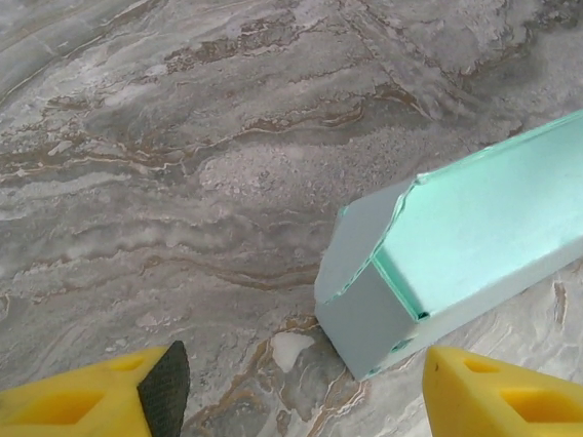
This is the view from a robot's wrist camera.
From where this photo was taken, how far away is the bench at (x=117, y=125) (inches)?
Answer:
11.2 inches
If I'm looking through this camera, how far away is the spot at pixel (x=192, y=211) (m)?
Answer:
0.247 metres
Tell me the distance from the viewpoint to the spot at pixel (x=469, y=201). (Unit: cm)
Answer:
11.9 centimetres
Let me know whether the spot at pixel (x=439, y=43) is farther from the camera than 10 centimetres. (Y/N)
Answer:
Y
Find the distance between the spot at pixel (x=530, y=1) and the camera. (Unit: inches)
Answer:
14.3 inches
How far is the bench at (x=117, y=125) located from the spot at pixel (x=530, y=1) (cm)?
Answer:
37.5 centimetres
